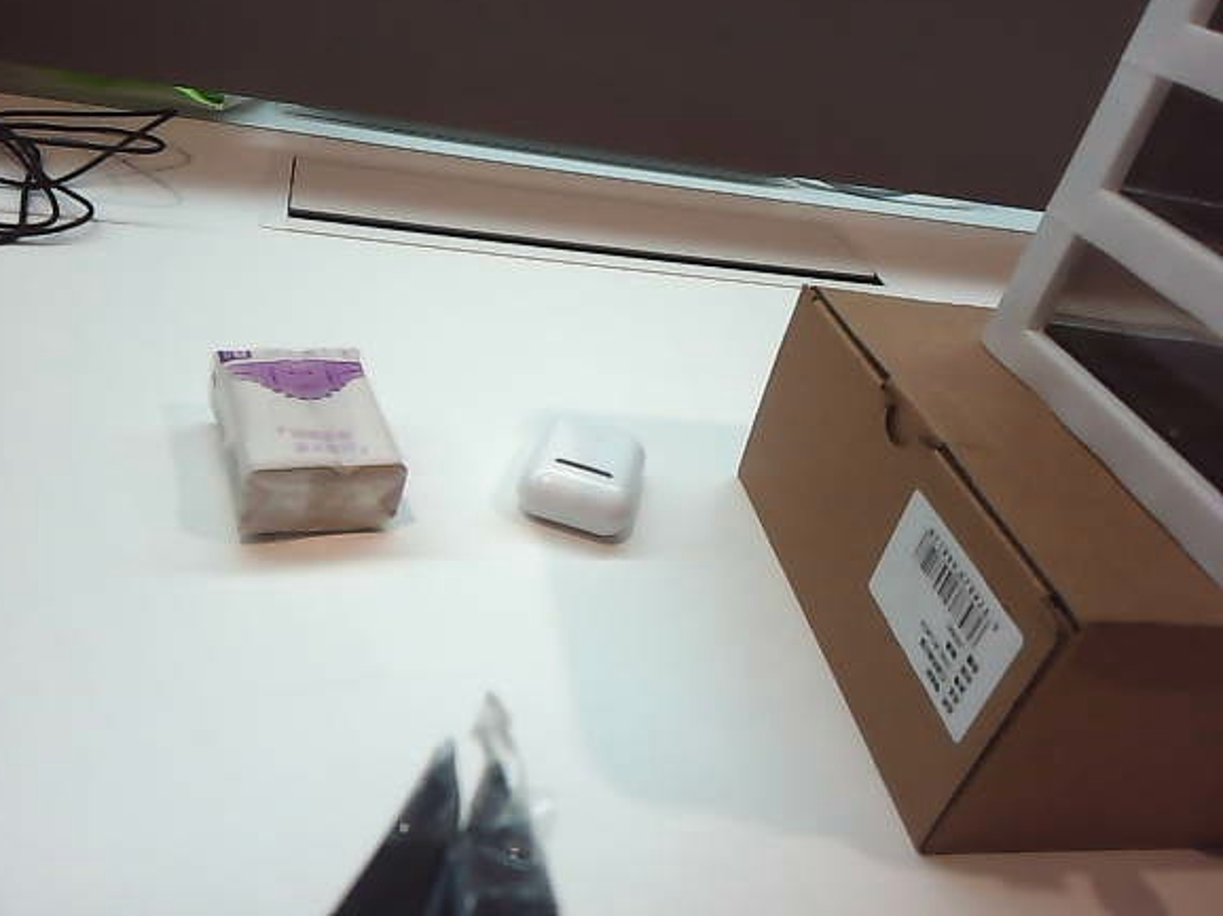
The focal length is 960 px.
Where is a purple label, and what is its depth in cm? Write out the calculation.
Position in the image: (299, 379)
Endpoints: (246, 379), (354, 379)
Span in pixels = 354 - 246 = 108 px
Physical span: about 3.7 cm
Depth = focal length * physical span / span in pixels = 960 * 3.7 / 108 = 32.9 cm
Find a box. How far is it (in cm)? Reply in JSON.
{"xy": [970, 601], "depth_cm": 25.2}
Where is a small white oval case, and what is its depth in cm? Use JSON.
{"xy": [582, 479], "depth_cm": 34.1}
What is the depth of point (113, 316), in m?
0.410
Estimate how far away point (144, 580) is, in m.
0.292
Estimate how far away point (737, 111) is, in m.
0.670
